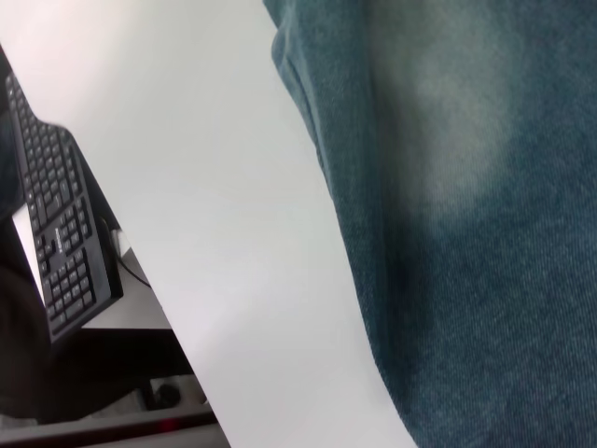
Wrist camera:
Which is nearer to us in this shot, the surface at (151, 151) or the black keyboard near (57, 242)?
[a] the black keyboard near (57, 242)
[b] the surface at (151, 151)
[b] the surface at (151, 151)
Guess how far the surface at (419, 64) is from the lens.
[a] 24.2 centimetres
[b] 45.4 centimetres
[a] 24.2 centimetres
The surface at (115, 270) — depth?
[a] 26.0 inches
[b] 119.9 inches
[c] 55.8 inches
[a] 26.0 inches
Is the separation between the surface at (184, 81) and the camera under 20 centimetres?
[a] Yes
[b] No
[b] No
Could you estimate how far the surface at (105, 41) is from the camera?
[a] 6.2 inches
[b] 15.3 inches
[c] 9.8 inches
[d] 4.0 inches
[b] 15.3 inches
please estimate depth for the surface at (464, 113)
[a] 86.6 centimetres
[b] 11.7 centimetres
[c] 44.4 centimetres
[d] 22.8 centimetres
[d] 22.8 centimetres
